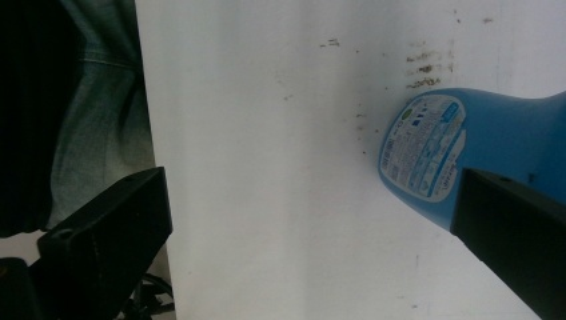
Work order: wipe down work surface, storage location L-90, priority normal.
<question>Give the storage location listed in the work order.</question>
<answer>The storage location listed is L-90.</answer>
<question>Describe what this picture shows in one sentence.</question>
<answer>A blue plastic bottle with a printed label lies on a scuffed white surface between two black gripper fingers, with part of someone's denim clothing visible at the left.</answer>
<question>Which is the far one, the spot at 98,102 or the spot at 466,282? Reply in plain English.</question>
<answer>Of the spot at 98,102 and the spot at 466,282, the camera is farther from the spot at 98,102.</answer>
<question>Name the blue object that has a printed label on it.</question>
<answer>A plastic bottle</answer>
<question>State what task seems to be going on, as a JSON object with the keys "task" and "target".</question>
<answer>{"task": "reaching to grasp an object", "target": "blue bottle"}</answer>
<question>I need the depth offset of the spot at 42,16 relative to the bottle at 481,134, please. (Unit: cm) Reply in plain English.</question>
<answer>The difference in camera distance, the spot at 42,16 minus the bottle at 481,134, is 15.3 cm.</answer>
